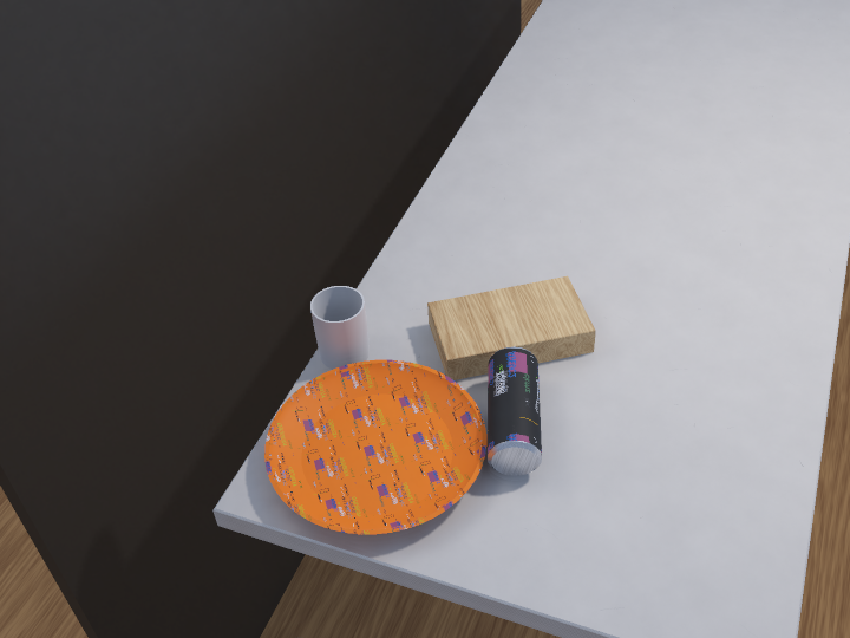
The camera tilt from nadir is 46 degrees.
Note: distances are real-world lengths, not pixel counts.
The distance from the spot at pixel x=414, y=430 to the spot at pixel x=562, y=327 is 20.0 centimetres.
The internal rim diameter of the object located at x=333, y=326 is 5.4 centimetres.
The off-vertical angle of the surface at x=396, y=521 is 60 degrees.
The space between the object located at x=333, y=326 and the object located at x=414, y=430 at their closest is 1.2 centimetres.
